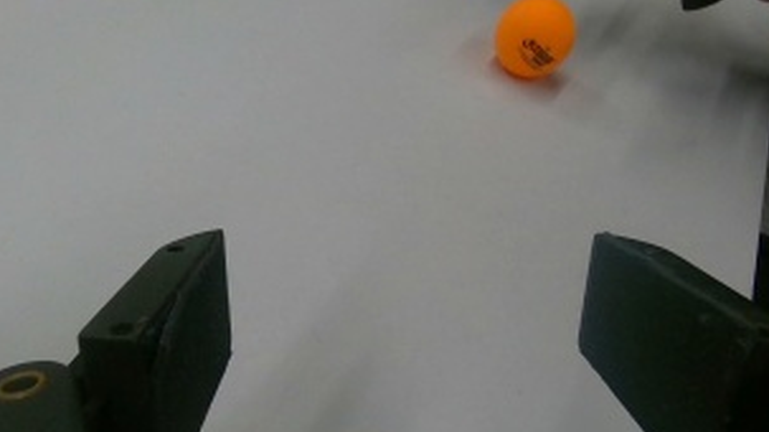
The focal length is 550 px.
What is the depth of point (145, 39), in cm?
26.4
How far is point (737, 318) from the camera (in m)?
0.072
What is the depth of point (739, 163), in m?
0.278
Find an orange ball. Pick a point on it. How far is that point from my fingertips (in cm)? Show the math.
Where the fingertips would meet: pixel (400, 293), depth ≈ 11.2 cm
Orange ball: pixel (534, 26), depth ≈ 27.0 cm
Ahead = object depth - fingertip depth = 27.0 - 11.2 = 15.8 cm
Right of the fingertips ≈ 8.2 cm
Down from the fingertips ≈ -12.2 cm
Total distance = √(ahead² + right² + down²) = √(15.8² + 8.2² + (-12.2)²) = 21.6 cm
